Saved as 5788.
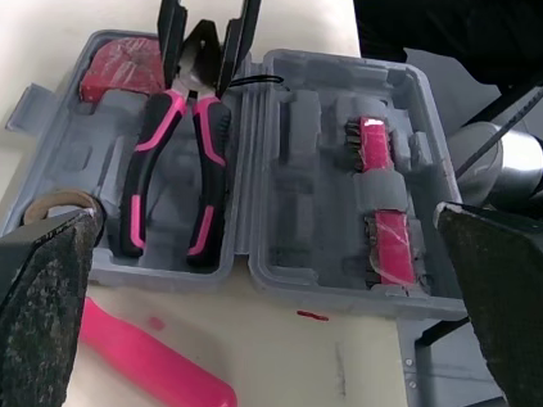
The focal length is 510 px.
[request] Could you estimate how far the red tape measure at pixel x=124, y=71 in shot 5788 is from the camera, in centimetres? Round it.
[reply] 31
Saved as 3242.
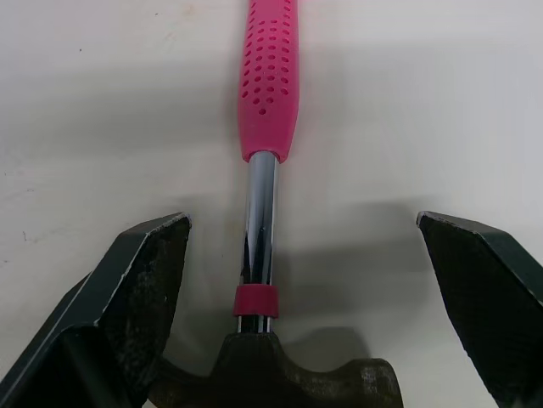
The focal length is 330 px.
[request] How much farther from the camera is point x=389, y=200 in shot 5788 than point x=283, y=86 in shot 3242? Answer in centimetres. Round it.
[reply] 17
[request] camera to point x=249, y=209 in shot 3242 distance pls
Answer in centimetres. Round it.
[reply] 10
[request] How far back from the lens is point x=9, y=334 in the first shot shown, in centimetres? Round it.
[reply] 6
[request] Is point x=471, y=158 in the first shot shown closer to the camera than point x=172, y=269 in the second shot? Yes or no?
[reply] no
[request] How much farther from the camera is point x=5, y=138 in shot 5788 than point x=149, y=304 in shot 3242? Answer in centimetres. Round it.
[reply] 22
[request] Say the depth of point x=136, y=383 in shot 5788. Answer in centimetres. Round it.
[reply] 22
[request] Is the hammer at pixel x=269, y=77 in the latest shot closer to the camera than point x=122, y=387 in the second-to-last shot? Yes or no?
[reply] yes
